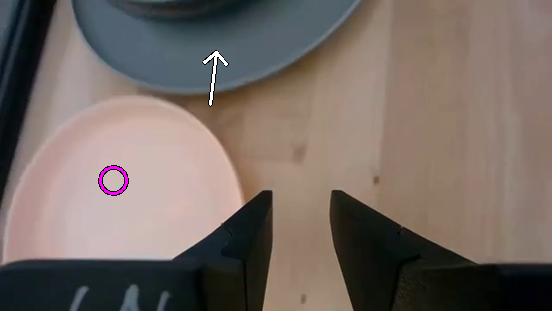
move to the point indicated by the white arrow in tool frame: 5.6 cm left, 5.9 cm up, 12.1 cm forward.
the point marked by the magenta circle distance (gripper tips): 17.4 cm.
